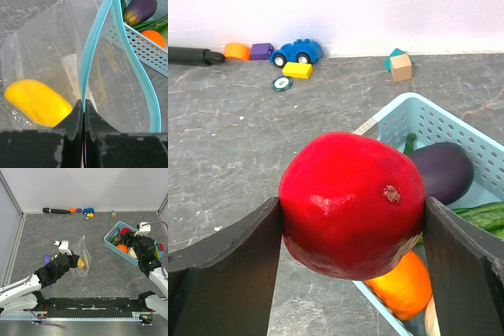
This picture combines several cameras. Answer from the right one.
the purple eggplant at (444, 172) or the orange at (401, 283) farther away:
The purple eggplant
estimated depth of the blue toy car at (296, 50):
55.9 cm
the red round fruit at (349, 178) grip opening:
6.3 cm
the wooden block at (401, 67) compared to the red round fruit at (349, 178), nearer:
The red round fruit
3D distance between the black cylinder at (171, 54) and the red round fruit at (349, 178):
67.2 cm
